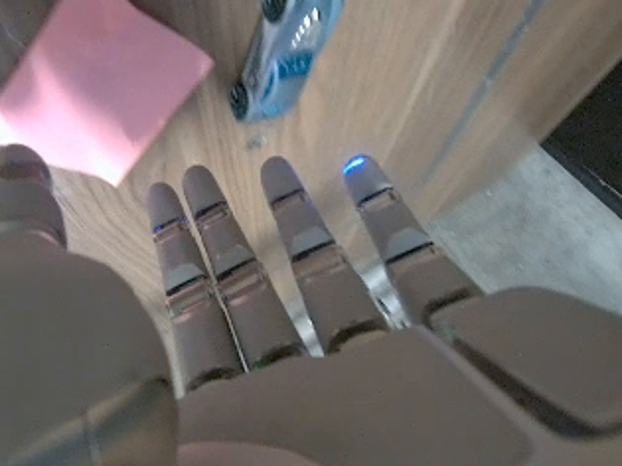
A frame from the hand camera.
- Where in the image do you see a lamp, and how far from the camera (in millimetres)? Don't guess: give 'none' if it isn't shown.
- none
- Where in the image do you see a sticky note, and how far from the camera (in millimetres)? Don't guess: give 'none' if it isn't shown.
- [93, 81], 160 mm
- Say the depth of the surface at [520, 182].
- Approx. 816 mm
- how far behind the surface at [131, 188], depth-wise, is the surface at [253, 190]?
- Approx. 96 mm
